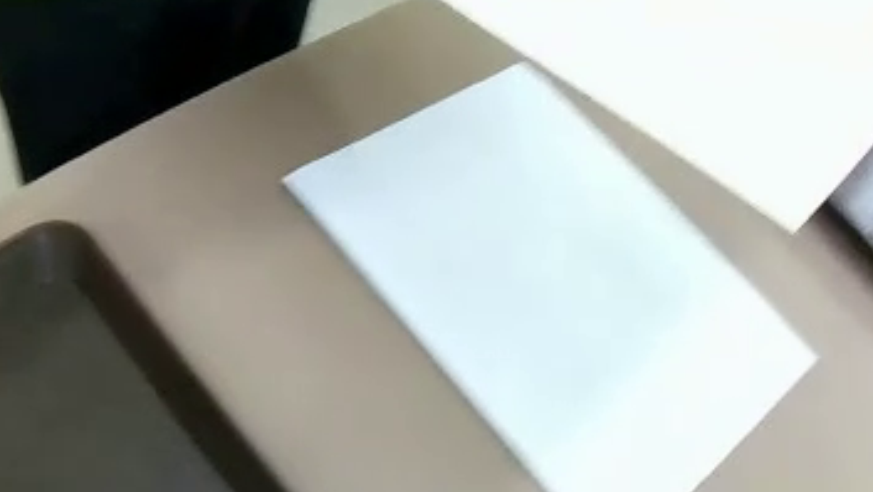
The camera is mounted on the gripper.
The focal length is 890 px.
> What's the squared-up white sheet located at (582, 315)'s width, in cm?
29.4cm wide.
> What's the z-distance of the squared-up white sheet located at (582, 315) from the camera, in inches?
Estimated at 21.0in.
